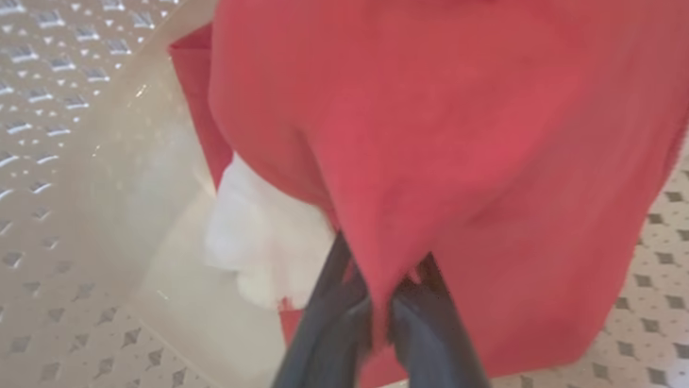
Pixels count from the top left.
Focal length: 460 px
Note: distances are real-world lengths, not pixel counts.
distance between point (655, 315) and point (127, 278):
0.209 metres
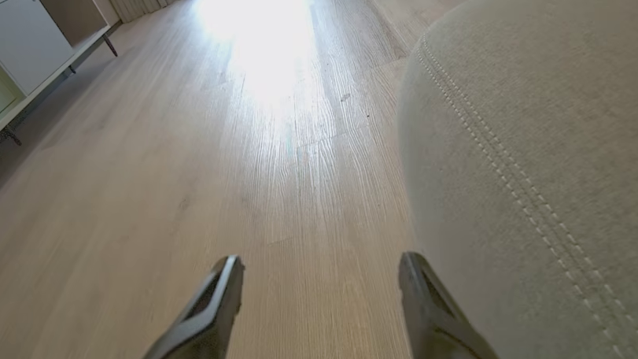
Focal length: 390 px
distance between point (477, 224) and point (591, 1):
0.162 metres
